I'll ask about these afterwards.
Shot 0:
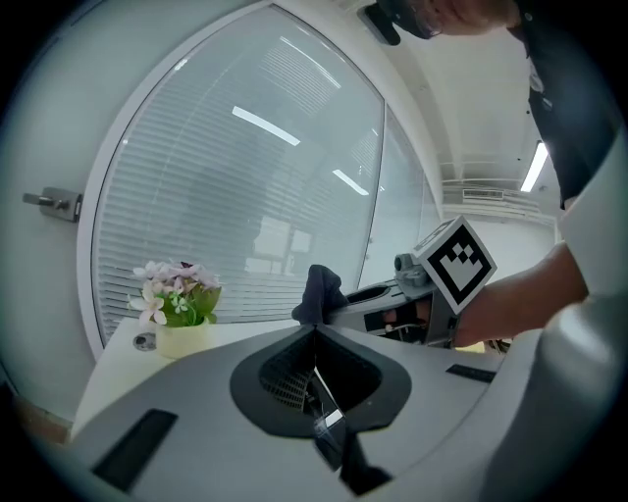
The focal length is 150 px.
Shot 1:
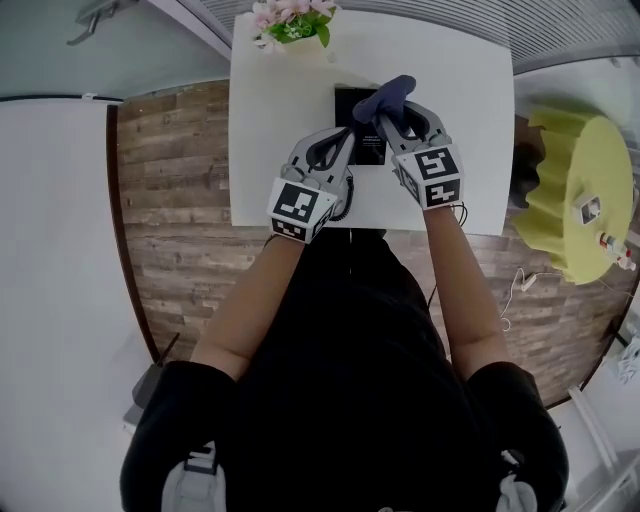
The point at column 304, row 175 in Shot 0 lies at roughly 50.9 cm from the camera.
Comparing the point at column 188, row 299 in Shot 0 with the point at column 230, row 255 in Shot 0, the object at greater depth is the point at column 230, row 255 in Shot 0.
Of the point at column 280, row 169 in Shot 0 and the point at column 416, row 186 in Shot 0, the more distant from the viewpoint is the point at column 416, row 186 in Shot 0.
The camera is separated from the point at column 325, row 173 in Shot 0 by 56.5 cm.
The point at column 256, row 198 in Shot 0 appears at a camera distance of 42.2 cm.
